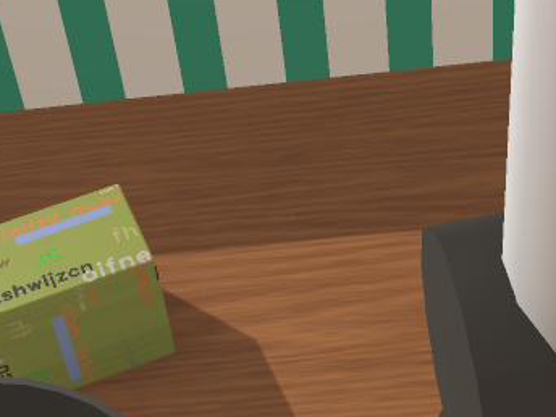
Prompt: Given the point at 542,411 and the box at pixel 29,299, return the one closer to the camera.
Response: the point at 542,411

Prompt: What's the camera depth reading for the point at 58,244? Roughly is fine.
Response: roughly 694 mm

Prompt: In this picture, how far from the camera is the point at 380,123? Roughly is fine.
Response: roughly 818 mm

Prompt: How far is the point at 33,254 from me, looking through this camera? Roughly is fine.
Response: roughly 691 mm

